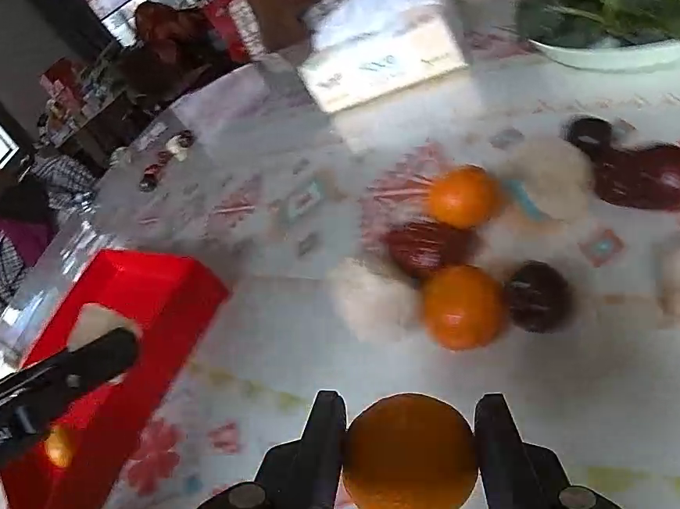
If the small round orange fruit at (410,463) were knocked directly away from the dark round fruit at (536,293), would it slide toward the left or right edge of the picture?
left
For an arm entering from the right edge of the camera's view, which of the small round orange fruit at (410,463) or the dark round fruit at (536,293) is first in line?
the dark round fruit
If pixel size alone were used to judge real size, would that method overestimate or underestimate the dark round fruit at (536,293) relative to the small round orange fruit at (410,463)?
underestimate
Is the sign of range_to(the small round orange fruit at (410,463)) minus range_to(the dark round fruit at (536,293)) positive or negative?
negative
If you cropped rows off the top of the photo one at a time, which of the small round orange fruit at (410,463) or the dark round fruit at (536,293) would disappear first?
the dark round fruit
